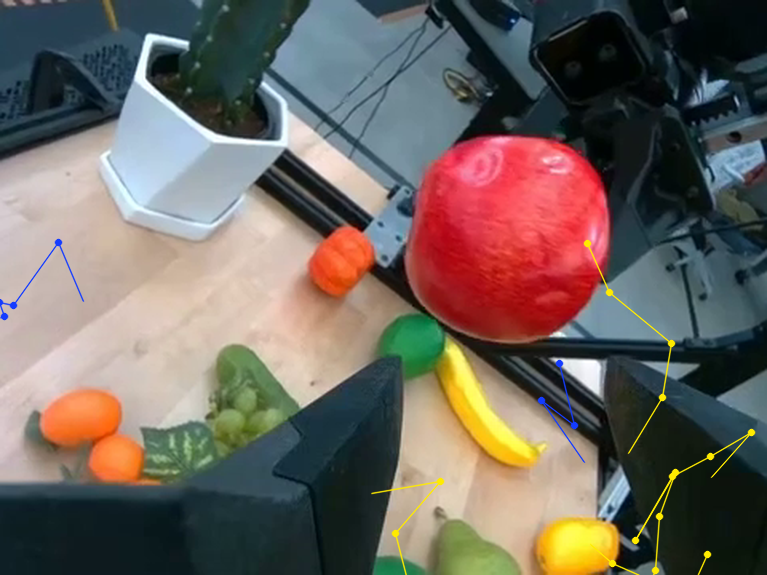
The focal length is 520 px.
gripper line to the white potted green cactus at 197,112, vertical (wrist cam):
up by 2.0 inches
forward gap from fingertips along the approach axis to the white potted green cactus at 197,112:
14.5 inches
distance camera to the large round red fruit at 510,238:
6.5 inches
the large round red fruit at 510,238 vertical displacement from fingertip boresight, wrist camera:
up by 0.6 inches
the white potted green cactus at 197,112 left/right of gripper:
left
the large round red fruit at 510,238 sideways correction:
right by 0.3 inches
